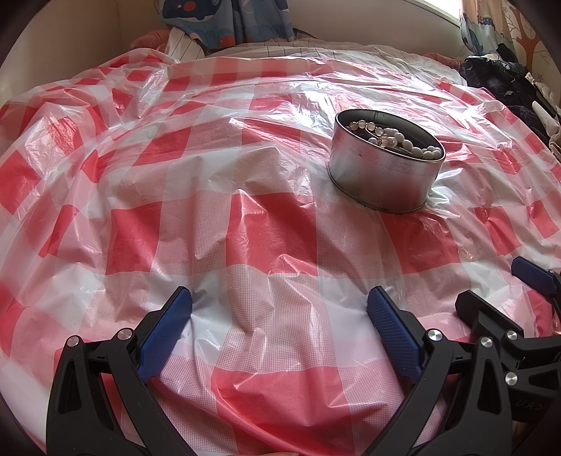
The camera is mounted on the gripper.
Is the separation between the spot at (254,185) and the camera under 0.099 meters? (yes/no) no
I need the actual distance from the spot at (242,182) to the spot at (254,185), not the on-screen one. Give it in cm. 0.9
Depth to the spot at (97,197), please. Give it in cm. 15.8
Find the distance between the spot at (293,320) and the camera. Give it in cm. 9.5
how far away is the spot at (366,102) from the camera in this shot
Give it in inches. 10.4
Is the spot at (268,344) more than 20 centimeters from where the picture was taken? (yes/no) no
